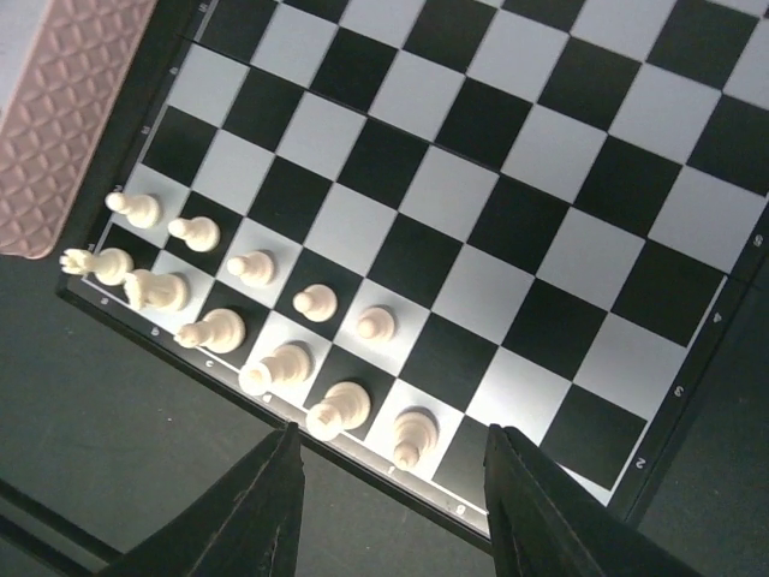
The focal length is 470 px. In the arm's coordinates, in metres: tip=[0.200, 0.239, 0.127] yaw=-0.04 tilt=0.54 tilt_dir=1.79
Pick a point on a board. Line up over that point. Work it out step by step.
Board: at (529, 230)
Spot straight below the gripper: (428, 386)
Error right in the picture: about 0.041 m
Error up in the picture: about 0.064 m
Picture right, in the arm's axes = (cos(yaw), sin(yaw)) = (cos(-0.04), sin(-0.04)) = (0.999, -0.040)
Picture up, in the arm's axes = (-sin(yaw), cos(yaw)) = (0.040, 0.999)
Move = error right * picture right + error up * picture up = 0.041 * (0.999, -0.040) + 0.064 * (0.040, 0.999) = (0.044, 0.062) m
Target = tip + move = (0.200, 0.239) + (0.044, 0.062) = (0.244, 0.301) m
Distance to move = sqrt(0.044^2 + 0.062^2) = 0.076 m
Already lined up (within 0.02 m)? 0.076 >= 0.02, so no
